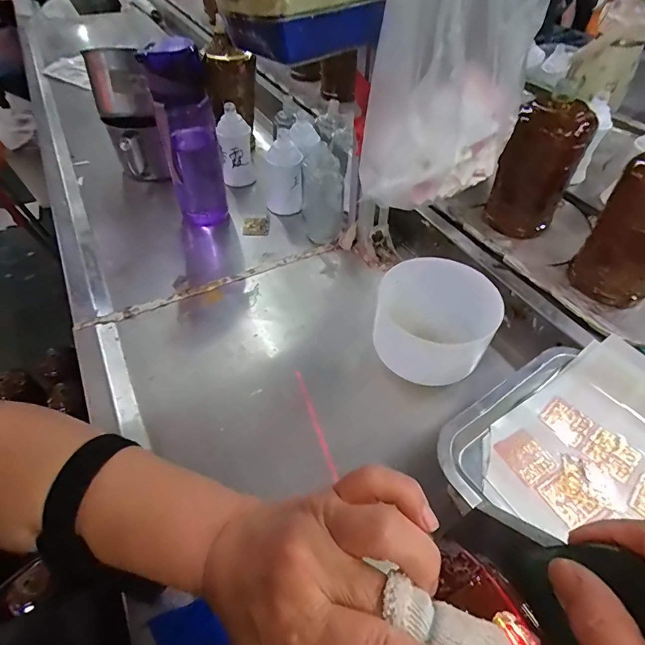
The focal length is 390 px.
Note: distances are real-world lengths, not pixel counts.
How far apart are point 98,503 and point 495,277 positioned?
44.6 centimetres

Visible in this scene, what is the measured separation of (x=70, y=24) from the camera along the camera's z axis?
115.9 centimetres

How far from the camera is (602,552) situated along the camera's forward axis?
18.1 cm

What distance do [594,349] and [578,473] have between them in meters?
0.12

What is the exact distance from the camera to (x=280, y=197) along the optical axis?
0.61m

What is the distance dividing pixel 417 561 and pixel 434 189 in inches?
12.16

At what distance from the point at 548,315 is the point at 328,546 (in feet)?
1.26

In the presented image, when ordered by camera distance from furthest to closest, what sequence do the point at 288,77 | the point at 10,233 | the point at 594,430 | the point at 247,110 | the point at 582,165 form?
the point at 10,233
the point at 288,77
the point at 247,110
the point at 582,165
the point at 594,430

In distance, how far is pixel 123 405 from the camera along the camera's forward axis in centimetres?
39.0

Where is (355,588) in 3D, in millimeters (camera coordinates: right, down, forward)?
(14, 110, 162)

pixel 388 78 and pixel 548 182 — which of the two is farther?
pixel 548 182

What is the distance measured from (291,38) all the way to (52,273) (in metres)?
1.41

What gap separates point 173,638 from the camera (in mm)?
269

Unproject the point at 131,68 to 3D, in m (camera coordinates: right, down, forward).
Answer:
(-0.257, -0.343, 0.529)

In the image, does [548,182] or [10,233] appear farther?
[10,233]

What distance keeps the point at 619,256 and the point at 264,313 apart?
0.41 metres

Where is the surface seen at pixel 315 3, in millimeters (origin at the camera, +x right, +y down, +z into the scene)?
(-5, -233, 287)

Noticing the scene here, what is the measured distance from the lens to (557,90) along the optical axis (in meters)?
0.44

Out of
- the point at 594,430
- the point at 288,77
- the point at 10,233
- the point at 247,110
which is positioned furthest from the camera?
the point at 10,233

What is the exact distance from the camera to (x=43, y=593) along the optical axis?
254 mm

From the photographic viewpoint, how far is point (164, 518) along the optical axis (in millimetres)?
224

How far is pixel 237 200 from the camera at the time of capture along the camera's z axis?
2.176 feet
